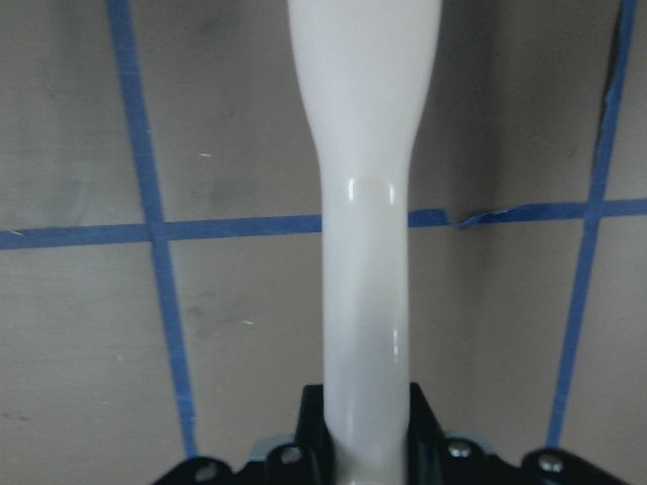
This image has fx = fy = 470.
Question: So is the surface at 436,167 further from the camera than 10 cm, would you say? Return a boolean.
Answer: true

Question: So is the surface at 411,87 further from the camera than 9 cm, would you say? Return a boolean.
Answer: true

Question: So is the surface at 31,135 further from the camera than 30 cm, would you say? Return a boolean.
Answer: false

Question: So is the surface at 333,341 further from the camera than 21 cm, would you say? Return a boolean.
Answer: false

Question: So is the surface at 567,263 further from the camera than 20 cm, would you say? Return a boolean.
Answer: true

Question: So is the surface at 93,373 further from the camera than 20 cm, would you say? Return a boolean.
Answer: true

